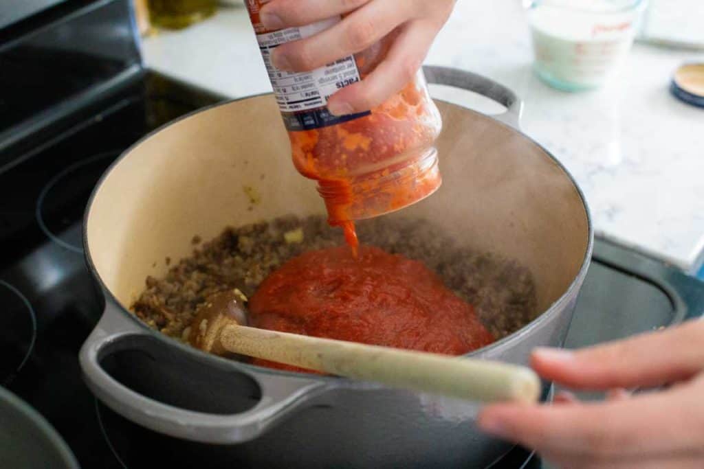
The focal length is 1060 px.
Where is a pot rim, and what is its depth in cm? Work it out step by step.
Pixel: (339, 381)
Opposite edges: (85, 258), (588, 265)
Size in the image = √((588 - 85)² + (265 - 258)²) = 503 px
Physical size ≈ 27.1 cm
Depth = focal length × physical size / size in the image = 1060 × 27.1 / 503 = 57.1 cm
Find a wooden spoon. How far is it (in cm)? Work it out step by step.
Pixel: (360, 358)
Opposite edges: (192, 325), (537, 392)
Size in the image = √((537 - 192)² + (392 - 325)²) = 351 px
Physical size ≈ 17.3 cm
Depth = focal length × physical size / size in the image = 1060 × 17.3 / 351 = 52.2 cm
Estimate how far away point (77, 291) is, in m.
0.767
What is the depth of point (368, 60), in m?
0.617
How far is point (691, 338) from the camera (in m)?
0.485
